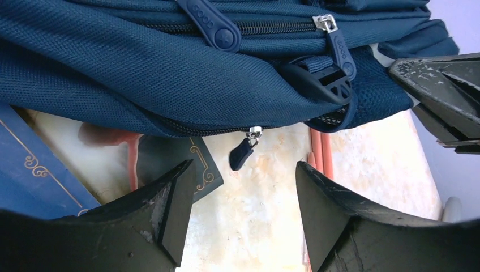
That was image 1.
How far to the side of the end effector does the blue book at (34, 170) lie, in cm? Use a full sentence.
Lining my fingers up with the blue book at (34, 170) takes a sideways move of 11.4 cm to the left.
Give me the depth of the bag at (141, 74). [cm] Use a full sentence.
From the lens, the bag at (141, 74) is about 8.9 cm away.
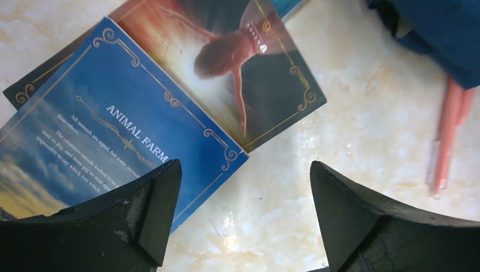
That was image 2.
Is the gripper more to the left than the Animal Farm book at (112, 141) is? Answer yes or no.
No
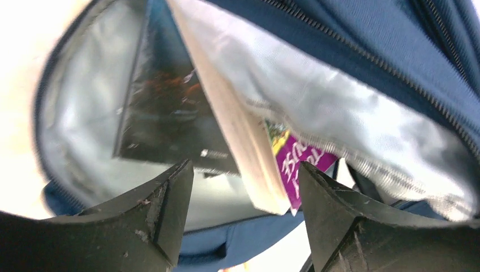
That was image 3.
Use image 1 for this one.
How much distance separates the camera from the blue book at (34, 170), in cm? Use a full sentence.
The blue book at (34, 170) has a depth from the camera of 13.1 cm.
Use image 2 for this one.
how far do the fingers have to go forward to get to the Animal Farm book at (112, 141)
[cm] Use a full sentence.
In the gripper's forward direction, the gap from the tips to the Animal Farm book at (112, 141) measures 3.3 cm.
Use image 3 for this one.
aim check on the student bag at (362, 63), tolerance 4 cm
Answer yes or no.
No
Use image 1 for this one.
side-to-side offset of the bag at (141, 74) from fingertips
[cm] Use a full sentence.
Centering the tool tip on the bag at (141, 74) calls for a sideways translation of 3.7 cm to the left.
